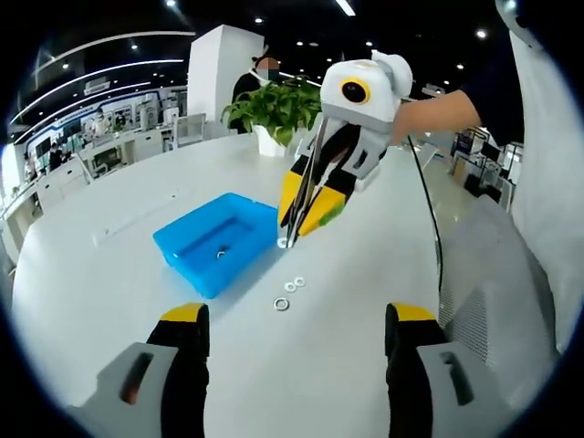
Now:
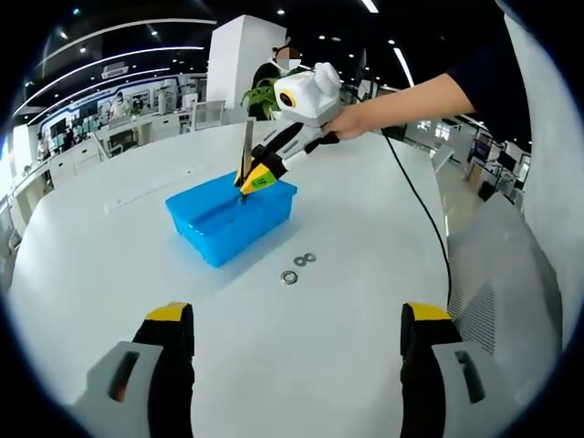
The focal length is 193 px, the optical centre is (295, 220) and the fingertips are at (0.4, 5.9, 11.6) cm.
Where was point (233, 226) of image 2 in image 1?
[223, 257]
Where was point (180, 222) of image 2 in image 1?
[169, 255]
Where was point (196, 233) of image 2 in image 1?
[187, 265]
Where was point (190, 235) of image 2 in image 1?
[181, 268]
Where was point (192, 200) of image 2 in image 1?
[180, 231]
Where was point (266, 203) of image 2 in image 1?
[252, 229]
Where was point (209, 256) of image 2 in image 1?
[202, 289]
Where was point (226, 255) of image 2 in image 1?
[219, 286]
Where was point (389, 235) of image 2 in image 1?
[379, 249]
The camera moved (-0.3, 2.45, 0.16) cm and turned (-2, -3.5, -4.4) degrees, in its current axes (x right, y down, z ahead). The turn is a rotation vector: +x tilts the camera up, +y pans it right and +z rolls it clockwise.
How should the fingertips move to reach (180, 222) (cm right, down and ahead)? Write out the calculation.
Match in image 1: (169, 255)
Lens distortion: too large to triangulate
Depth ≈ 20.7 cm
Right of the camera ≈ -14.2 cm
Down from the camera ≈ 0.3 cm
Offset = (right, down, depth) − fingertips = (-14.2, 0.3, 20.7) − (0.4, 5.9, 11.6) = (-14.6, -5.6, 9.1) cm
Between the fingers? no
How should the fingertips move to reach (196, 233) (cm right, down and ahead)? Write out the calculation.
Match in image 1: (187, 265)
Lens distortion: too large to triangulate
Depth ≈ 18.4 cm
Right of the camera ≈ -10.5 cm
Down from the camera ≈ 1.4 cm
Offset = (right, down, depth) − fingertips = (-10.5, 1.4, 18.4) − (0.4, 5.9, 11.6) = (-10.9, -4.5, 6.8) cm
Between the fingers? no
